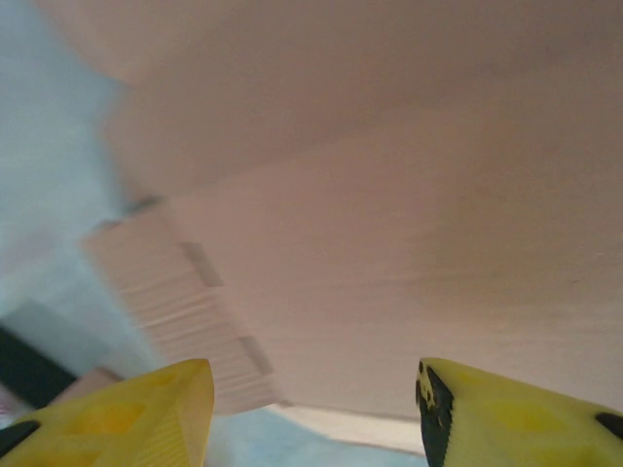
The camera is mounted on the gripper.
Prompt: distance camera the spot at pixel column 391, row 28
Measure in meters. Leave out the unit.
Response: 0.084

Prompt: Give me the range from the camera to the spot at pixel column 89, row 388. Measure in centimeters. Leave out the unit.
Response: 31.3

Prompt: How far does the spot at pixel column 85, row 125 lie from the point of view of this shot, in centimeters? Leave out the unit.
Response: 16.5

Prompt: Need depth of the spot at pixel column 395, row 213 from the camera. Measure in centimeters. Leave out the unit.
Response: 10.7

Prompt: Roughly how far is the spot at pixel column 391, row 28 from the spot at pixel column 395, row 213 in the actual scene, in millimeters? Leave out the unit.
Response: 46

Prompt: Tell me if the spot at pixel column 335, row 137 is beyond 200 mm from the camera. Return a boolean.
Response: False

